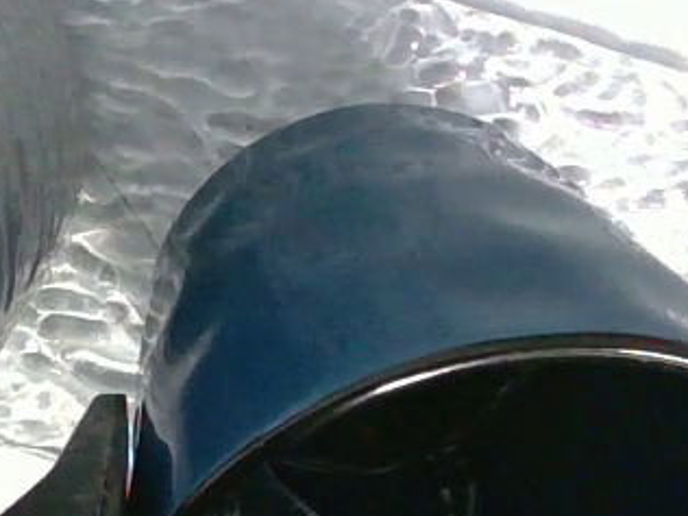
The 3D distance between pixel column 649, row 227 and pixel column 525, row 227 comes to 9.6 centimetres.
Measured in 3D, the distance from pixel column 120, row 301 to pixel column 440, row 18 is 8.5 centimetres.
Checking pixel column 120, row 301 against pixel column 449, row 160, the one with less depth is pixel column 449, row 160.
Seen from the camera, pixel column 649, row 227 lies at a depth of 20.8 centimetres.
